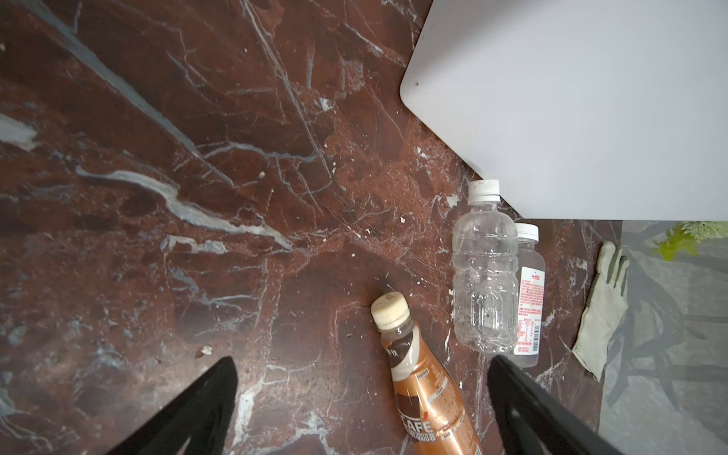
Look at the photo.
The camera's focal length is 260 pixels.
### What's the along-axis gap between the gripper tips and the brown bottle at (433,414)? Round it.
6 cm

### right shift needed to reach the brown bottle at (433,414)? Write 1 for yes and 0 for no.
1

